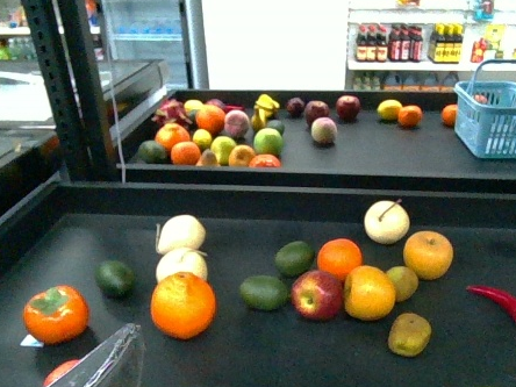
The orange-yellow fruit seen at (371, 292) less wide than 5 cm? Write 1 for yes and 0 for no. 0
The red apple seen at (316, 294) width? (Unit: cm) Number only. 8.0
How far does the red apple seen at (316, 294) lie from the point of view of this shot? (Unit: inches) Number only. 28.0
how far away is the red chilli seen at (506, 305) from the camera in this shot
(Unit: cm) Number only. 74.9
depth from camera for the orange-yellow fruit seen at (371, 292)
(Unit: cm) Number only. 71.3
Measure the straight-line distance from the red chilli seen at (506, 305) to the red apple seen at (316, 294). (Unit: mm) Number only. 313
